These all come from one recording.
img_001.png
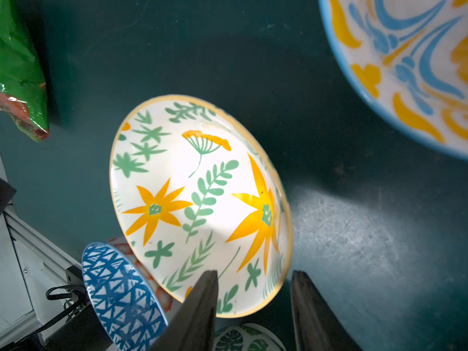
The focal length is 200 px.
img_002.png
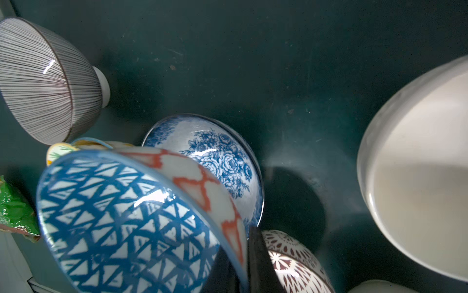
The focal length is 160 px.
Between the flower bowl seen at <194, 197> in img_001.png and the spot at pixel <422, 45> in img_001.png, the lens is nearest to the spot at pixel <422, 45> in img_001.png.
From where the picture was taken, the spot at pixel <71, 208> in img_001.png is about 11.7 inches away.
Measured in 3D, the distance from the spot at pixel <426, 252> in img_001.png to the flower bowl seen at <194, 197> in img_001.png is 6.1 inches.
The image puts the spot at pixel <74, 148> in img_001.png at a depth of 9.9 inches.
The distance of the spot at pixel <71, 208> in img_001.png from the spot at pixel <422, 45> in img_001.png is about 15.5 inches.
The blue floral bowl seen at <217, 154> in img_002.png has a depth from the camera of 6.0 inches.
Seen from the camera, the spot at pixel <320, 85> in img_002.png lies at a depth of 5.5 inches.
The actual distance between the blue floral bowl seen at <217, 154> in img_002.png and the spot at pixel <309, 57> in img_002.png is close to 4.4 inches.
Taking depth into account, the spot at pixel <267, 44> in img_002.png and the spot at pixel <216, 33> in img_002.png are 2.0 inches apart.
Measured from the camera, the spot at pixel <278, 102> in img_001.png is 5.1 inches away.
